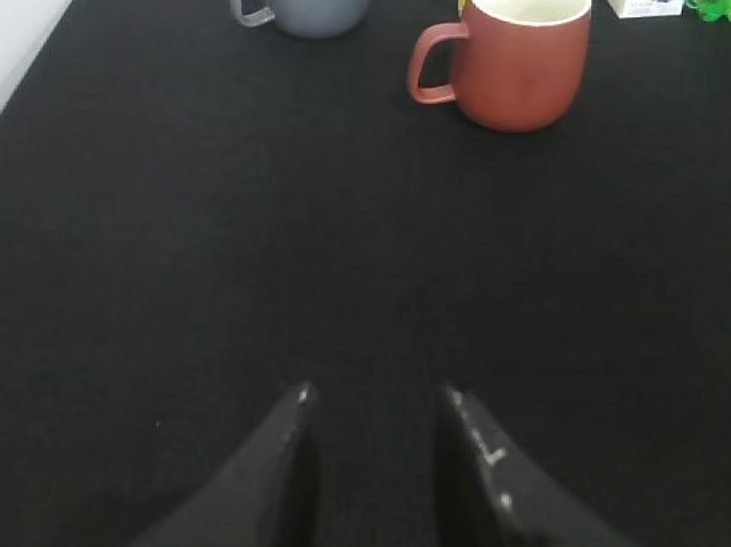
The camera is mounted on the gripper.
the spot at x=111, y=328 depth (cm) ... 33.5
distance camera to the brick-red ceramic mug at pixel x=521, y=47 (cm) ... 39.8
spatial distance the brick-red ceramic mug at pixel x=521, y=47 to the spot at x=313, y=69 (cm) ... 16.6
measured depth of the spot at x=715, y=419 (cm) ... 30.0
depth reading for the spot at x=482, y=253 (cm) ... 36.7
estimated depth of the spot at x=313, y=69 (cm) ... 49.3
